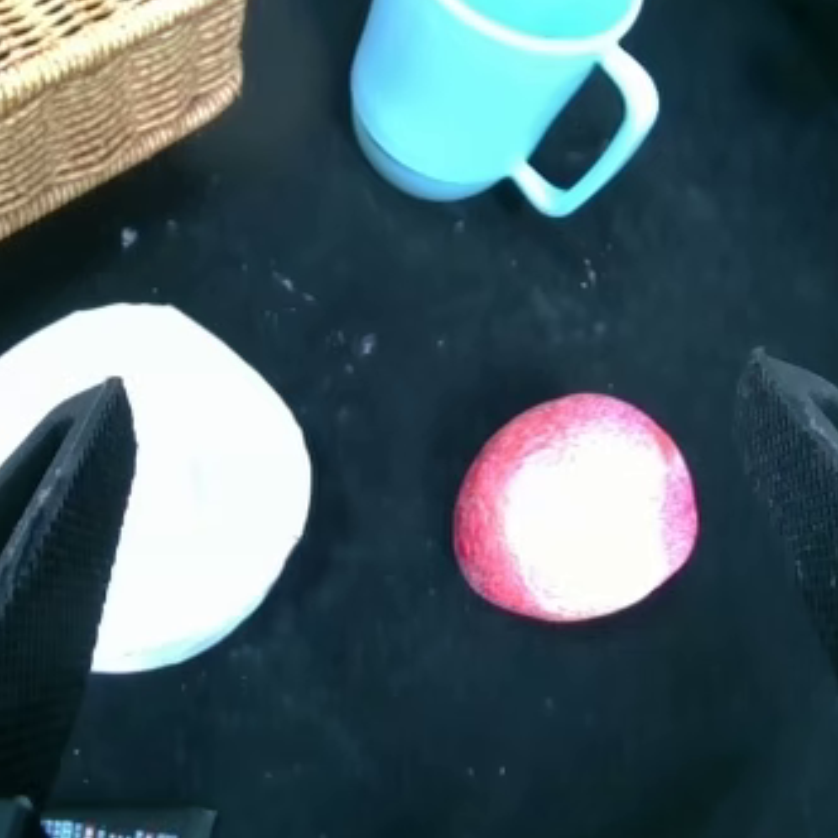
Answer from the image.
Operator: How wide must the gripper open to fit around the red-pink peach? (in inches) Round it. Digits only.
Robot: 3
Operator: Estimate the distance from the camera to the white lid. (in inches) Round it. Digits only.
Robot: 9
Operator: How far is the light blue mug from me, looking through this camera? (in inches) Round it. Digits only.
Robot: 9
